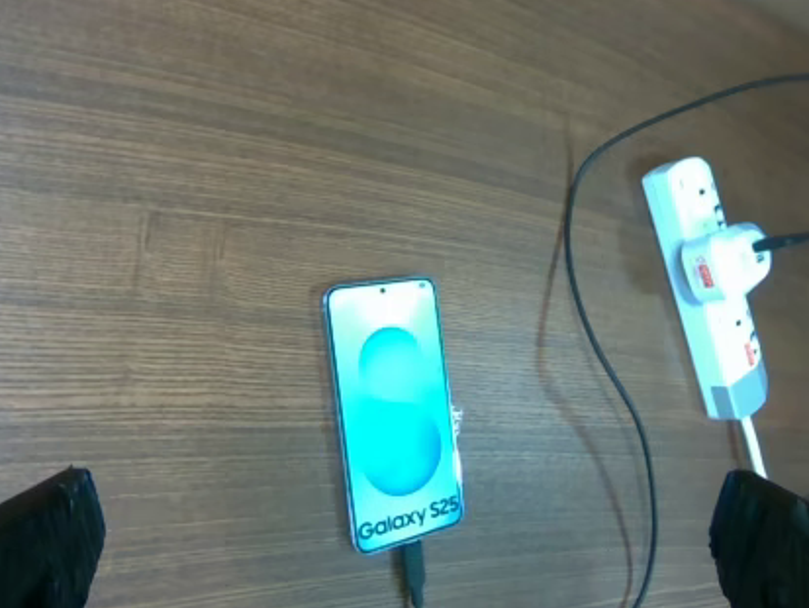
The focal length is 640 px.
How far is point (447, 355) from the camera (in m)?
0.39
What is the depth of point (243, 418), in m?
0.33
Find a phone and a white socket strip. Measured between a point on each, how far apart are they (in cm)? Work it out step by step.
Phone: pixel (398, 436), depth ≈ 36.0 cm
White socket strip: pixel (680, 189), depth ≈ 48.2 cm
Offset in the image plane ≈ 26.4 cm
Depth offset = 48.2 - 36.0 = 12.2 cm
Total distance = √(offset in the image plane² + depth offset²) = √(26.4² + 12.2²) = 29.1 cm
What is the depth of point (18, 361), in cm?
27.8
